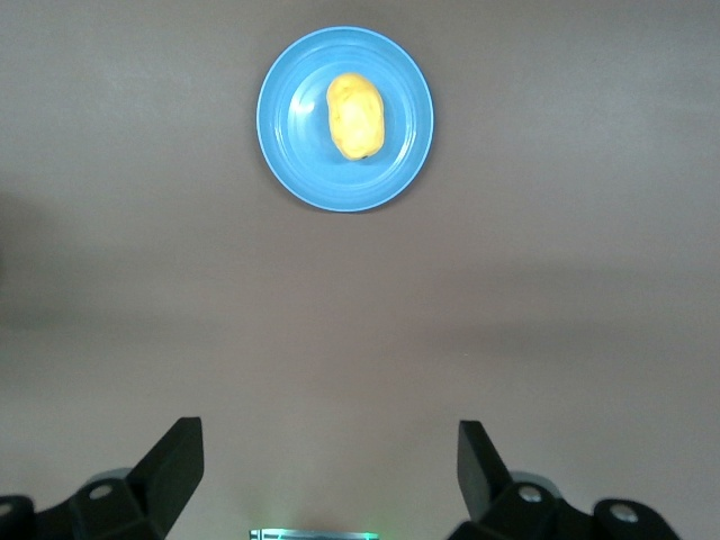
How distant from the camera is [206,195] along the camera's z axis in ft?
1.74

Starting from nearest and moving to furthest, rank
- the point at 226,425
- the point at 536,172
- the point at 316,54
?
1. the point at 316,54
2. the point at 536,172
3. the point at 226,425

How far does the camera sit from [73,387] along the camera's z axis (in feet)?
1.95

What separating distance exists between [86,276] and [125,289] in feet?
0.17

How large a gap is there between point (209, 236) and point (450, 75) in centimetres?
34.7

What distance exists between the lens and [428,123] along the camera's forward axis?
0.49 metres

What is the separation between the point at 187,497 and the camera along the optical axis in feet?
0.45

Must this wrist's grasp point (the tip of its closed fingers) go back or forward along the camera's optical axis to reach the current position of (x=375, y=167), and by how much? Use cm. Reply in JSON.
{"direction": "forward", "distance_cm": 35.0}

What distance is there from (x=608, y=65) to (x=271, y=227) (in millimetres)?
436

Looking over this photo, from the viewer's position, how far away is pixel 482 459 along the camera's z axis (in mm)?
121

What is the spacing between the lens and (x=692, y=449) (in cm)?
61.1

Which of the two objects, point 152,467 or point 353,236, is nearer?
point 152,467

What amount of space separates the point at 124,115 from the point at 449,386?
53.0 cm

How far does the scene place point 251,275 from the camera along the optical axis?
555 millimetres

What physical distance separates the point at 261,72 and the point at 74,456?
0.59m

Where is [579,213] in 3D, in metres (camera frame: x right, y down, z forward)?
(0.267, -0.072, 0.533)

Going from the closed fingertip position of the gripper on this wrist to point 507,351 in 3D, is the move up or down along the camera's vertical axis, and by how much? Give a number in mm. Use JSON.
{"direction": "down", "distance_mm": 46}

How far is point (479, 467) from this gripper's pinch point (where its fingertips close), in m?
0.06

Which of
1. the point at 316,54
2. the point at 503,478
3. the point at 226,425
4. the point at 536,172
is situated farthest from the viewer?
the point at 226,425

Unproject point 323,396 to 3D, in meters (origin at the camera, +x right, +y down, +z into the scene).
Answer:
(-0.054, 0.171, 0.595)

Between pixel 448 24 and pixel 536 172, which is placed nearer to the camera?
pixel 448 24

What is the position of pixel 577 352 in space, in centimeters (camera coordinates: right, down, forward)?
(28.6, 10.8, 57.7)

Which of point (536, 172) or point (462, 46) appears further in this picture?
point (536, 172)

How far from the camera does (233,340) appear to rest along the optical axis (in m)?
0.58

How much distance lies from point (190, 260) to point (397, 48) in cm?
35.2

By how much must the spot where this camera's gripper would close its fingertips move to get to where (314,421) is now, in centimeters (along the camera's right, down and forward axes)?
(-5.7, 14.8, 44.0)

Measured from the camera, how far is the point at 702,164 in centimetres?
52.0
